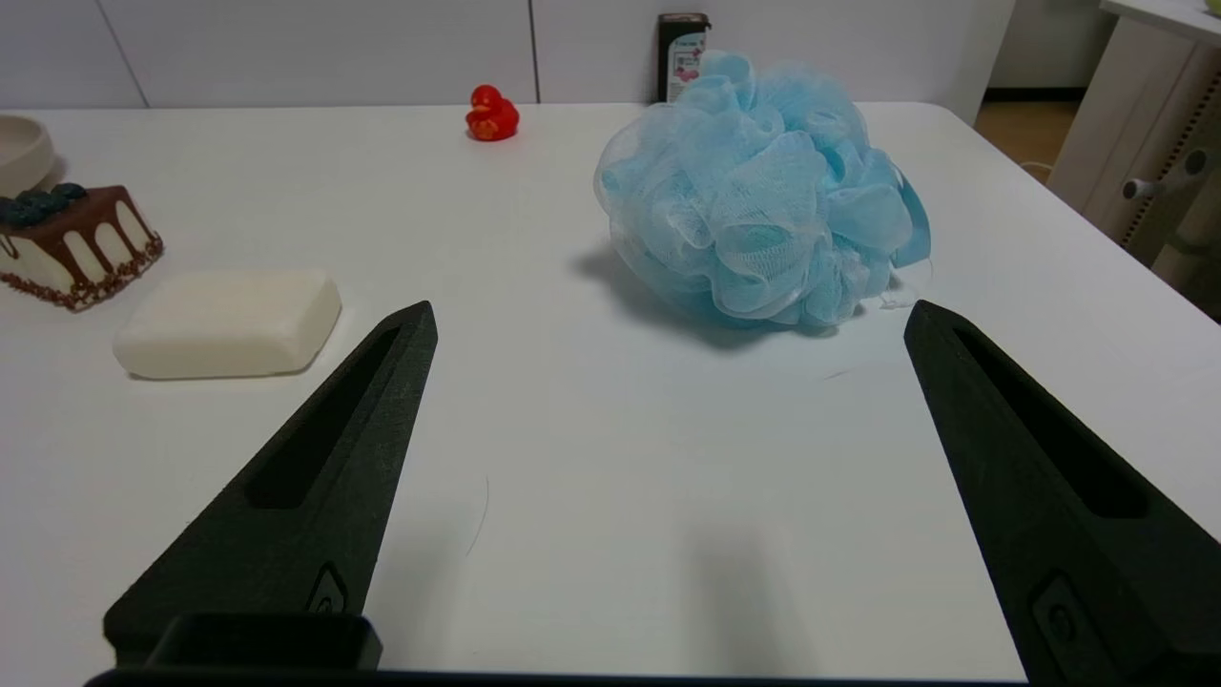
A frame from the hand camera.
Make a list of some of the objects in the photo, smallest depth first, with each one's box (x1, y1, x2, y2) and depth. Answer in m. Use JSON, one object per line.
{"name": "blue mesh bath sponge", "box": [594, 51, 930, 326], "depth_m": 0.242}
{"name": "white soap bar", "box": [114, 270, 341, 379], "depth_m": 0.277}
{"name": "chocolate cake slice", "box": [0, 184, 164, 311], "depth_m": 0.316}
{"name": "red rubber duck", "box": [466, 84, 520, 141], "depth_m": 0.500}

